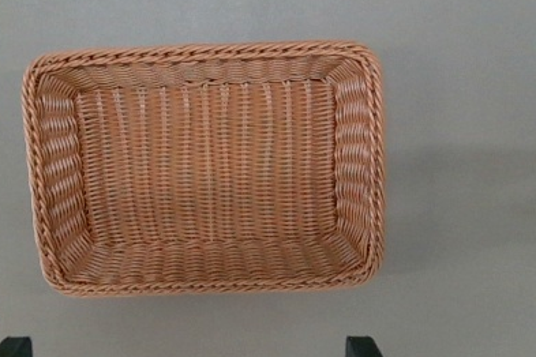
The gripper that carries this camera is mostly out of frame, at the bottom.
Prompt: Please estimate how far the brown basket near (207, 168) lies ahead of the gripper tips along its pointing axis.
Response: 40.8 centimetres.

